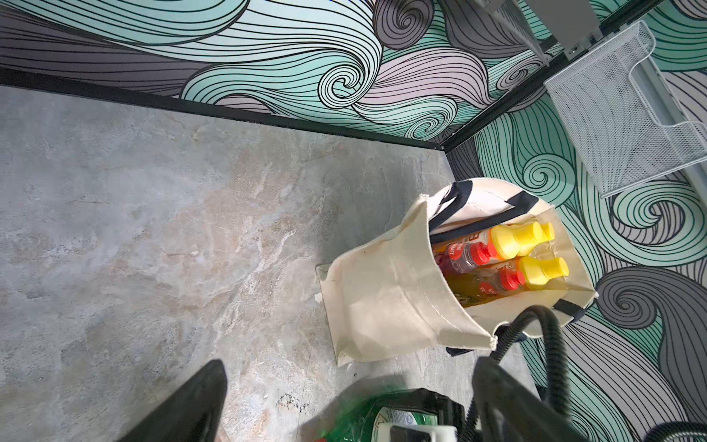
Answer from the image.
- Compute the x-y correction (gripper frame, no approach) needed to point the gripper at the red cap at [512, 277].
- 24.7 cm right, 14.6 cm down
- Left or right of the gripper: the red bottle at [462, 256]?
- right
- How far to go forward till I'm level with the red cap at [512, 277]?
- around 23.8 cm
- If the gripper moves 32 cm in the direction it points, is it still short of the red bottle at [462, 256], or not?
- no
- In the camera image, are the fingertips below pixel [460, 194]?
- yes
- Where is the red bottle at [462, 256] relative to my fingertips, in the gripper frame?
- 16.8 cm right, 11.6 cm down, 24.4 cm forward
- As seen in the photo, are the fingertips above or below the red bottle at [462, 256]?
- below
